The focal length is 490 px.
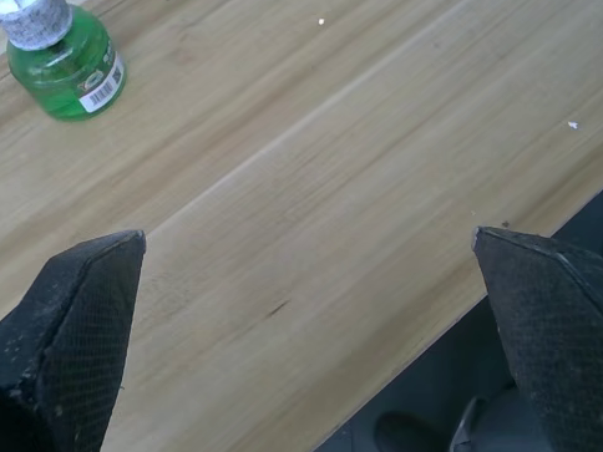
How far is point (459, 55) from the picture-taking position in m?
0.22

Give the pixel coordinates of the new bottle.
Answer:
(59, 46)

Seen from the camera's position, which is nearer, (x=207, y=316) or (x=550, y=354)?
(x=550, y=354)

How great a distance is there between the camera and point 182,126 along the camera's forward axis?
0.719 feet

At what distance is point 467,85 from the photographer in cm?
21.5

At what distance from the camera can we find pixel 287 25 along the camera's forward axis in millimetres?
237

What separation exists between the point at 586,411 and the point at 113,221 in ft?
0.59

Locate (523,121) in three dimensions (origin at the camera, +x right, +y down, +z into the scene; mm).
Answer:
(92, -43, 207)

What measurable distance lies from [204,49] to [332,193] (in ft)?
0.34

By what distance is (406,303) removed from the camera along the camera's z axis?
18.2 centimetres

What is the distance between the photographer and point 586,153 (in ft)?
0.66

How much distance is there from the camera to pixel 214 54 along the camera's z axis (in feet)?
0.77

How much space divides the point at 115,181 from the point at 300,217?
0.277ft

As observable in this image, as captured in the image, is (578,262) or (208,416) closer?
(578,262)

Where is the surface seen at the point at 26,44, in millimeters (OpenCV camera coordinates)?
(-118, -78, 200)

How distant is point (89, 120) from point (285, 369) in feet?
0.48

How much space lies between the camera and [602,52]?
0.715 ft
